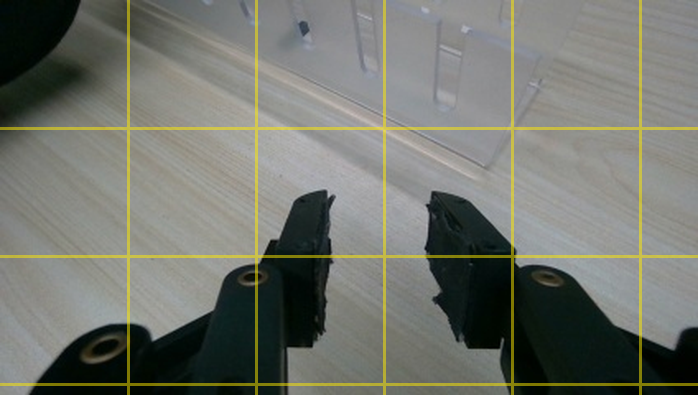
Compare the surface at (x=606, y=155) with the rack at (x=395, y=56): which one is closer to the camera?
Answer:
The rack at (x=395, y=56).
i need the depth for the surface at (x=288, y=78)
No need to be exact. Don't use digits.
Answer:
Twenty-one centimetres.
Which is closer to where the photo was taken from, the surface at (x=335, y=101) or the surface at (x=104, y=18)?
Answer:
The surface at (x=335, y=101).
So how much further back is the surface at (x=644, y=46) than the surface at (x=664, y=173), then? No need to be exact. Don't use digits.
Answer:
Four centimetres.
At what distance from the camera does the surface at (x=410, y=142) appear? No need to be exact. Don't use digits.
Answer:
Nineteen centimetres.
